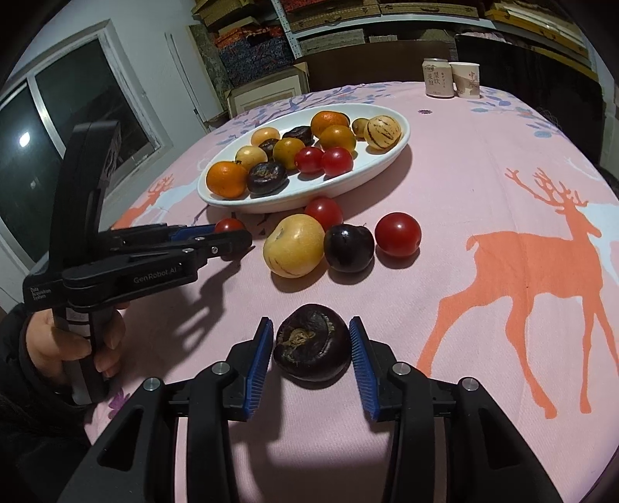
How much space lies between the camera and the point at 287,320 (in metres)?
0.12

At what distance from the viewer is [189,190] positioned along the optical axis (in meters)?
0.34

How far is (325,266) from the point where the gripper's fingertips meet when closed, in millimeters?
48

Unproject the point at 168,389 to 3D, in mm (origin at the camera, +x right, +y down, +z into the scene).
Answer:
(-51, 45, 65)

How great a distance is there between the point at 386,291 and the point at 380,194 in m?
0.10

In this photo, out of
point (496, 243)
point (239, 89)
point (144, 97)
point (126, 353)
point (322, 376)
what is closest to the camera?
point (322, 376)

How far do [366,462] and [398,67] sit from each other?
57.32 inches

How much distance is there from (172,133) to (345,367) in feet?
5.38

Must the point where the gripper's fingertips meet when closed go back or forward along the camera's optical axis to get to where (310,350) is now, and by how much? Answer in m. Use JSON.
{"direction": "back", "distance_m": 0.026}

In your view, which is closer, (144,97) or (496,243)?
(496,243)

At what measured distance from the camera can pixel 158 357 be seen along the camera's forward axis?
150 mm

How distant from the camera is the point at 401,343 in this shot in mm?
113

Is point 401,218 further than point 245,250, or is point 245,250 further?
point 245,250

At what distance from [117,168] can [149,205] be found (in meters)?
1.16

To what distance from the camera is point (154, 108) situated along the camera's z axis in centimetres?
98.9

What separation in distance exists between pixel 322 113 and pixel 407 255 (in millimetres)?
210

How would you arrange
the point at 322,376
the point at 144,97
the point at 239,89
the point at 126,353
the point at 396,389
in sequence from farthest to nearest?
1. the point at 239,89
2. the point at 144,97
3. the point at 126,353
4. the point at 322,376
5. the point at 396,389

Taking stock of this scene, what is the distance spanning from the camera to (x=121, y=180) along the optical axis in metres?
1.01

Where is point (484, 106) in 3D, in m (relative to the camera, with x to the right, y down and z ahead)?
(0.330, -0.298, 0.285)

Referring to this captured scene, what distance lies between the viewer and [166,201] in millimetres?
343

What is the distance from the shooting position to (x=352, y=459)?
0.08m

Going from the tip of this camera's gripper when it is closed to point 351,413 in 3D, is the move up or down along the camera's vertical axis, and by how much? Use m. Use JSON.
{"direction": "down", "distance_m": 0.036}

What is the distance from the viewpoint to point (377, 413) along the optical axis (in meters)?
0.06

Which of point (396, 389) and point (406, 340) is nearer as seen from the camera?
point (396, 389)

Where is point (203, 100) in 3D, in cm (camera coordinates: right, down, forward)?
(-75.0, -113.8, 124.5)

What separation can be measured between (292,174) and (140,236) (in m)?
0.17

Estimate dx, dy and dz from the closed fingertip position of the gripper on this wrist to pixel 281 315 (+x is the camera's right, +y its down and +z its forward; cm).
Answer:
(-1.9, -0.4, 1.7)
